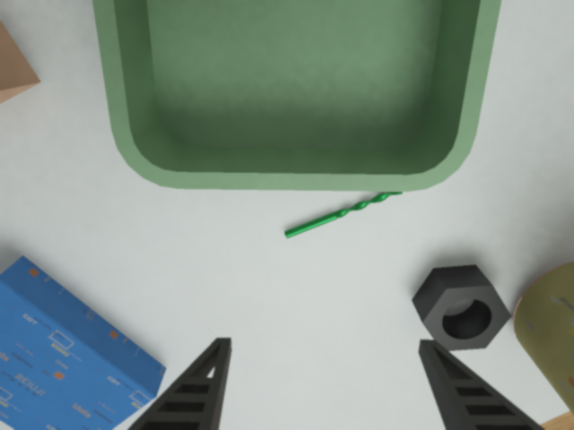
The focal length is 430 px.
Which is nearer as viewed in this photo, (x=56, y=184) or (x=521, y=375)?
(x=56, y=184)

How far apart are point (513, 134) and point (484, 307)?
0.088 m

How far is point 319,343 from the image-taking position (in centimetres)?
24.5

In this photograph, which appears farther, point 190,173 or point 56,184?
point 56,184

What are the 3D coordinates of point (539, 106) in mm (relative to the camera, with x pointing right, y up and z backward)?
(114, 49, -193)

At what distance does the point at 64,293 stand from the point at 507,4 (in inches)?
9.81

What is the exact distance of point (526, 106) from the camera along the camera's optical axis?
0.193m

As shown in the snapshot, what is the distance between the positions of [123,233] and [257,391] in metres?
0.124

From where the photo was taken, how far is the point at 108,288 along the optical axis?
0.230 m

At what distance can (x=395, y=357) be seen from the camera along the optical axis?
250 millimetres

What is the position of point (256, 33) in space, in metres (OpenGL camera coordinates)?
(-0.013, 0.075, -0.178)

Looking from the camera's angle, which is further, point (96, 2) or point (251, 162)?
point (251, 162)

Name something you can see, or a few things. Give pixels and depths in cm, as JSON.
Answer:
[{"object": "box", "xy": [65, 359], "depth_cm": 21.9}, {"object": "tray", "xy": [295, 90], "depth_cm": 18.7}, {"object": "nut", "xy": [468, 322], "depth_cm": 22.9}]

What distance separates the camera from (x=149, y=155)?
0.540 feet

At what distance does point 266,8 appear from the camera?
0.573ft

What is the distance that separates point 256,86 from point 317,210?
6.6cm

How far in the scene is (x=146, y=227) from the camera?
216 mm

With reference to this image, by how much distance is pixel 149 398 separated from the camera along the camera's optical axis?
0.230 meters
